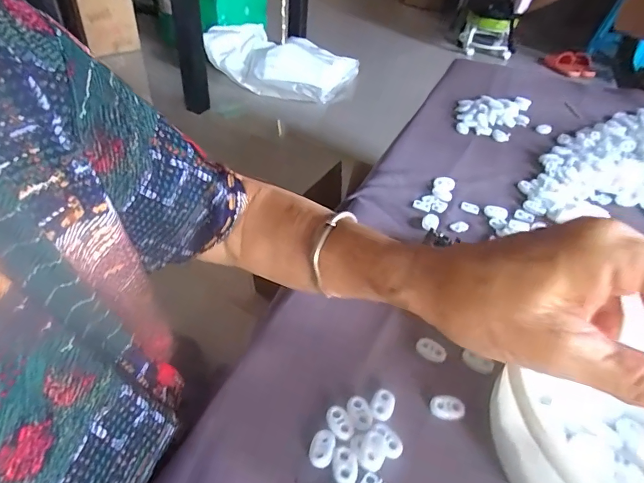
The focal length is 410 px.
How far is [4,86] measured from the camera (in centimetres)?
15.5

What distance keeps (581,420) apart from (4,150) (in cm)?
33.4

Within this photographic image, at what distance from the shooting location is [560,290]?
168 mm

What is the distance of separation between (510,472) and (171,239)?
9.82 inches

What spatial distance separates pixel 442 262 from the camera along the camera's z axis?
0.197m

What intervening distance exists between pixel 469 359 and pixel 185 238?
9.08 inches

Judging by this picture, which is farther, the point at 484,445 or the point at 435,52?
the point at 435,52

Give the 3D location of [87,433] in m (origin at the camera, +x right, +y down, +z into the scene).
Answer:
(-0.122, 0.100, 0.200)

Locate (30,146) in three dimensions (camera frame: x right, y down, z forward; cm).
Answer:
(-13.2, -4.3, 17.1)

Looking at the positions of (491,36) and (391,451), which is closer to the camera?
(391,451)

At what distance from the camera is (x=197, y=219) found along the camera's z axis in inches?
10.74

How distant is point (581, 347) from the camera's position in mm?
165

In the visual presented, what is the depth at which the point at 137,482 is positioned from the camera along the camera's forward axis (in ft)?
0.756

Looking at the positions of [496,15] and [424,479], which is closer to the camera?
[424,479]

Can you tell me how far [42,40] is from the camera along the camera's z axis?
0.172 meters

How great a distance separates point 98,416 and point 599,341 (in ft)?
0.771

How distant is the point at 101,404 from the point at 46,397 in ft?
0.107

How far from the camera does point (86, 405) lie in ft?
0.653

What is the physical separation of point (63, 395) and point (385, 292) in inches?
6.60

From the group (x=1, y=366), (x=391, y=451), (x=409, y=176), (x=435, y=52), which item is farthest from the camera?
(x=435, y=52)

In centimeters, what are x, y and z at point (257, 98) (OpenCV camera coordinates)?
(-28.9, -63.4, 177.3)

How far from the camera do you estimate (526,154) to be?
554mm

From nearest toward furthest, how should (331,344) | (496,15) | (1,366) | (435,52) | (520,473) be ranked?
(1,366)
(520,473)
(331,344)
(496,15)
(435,52)
